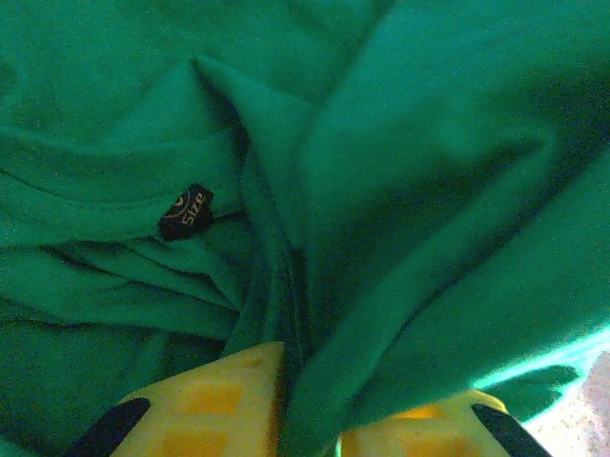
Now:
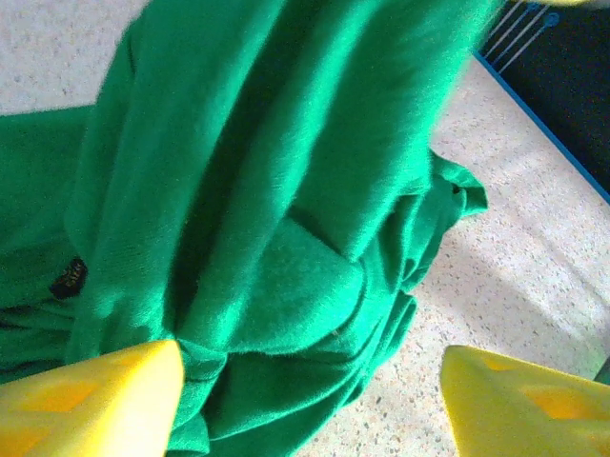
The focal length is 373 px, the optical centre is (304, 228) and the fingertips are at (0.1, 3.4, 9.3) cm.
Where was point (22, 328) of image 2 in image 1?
[102, 274]
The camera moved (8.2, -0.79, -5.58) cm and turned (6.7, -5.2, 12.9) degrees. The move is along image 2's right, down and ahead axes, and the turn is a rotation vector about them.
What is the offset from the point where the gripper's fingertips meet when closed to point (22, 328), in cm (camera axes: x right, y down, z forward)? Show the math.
Match in image 1: (102, 274)
Lens distortion: small
With the camera's turn undone = (102, 274) rotated by (-6.7, 5.2, -12.9) degrees = (158, 356)
Parallax in x = 158 - 22 = 136 px
Pixels from centre = 158 - 304 = -146 px
Depth = (focal length × move right - pixels from centre × move ahead) / parallax = (373 × 8.2 - (-146) × (-5.58)) / 136 = (3058.6 - 814.68) / 136 = 2243.92 / 136 = 16.5 cm
Right of the camera ≈ -12.7 cm
Down from the camera ≈ 4.5 cm
Offset = (right, down, depth) - fingertips = (-12.7, 4.5, 16.5) - (0.1, 3.4, 9.3) = (-12.8, 1.1, 7.2) cm
Would closing now pinch that exact spot? no
